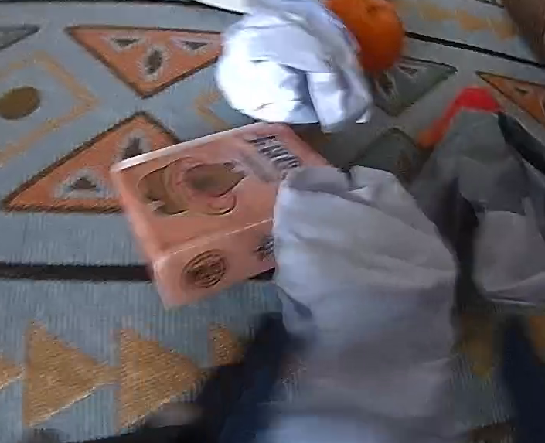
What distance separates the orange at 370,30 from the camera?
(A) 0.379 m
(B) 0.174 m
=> B
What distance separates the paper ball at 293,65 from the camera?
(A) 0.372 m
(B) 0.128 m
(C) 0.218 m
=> B
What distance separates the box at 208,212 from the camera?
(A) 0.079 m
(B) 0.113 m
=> B
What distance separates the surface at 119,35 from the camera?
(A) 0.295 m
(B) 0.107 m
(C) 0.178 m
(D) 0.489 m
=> C
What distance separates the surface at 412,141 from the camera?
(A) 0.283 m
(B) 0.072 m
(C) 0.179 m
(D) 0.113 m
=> C
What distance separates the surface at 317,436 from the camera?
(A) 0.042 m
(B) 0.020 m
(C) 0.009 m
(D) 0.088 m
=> D
